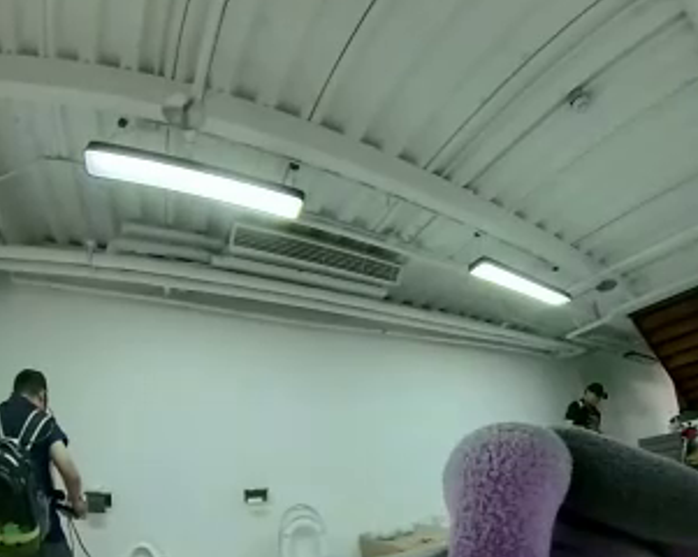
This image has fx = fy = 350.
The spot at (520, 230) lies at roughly 233 centimetres from the camera.
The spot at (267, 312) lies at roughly 291 centimetres from the camera.
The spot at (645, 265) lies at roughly 258 centimetres from the camera.
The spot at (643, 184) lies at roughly 184 centimetres from the camera.
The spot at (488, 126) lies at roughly 180 centimetres from the camera.
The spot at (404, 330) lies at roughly 329 centimetres from the camera.
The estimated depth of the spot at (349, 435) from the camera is 275 centimetres.
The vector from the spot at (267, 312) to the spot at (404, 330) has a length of 122 centimetres.
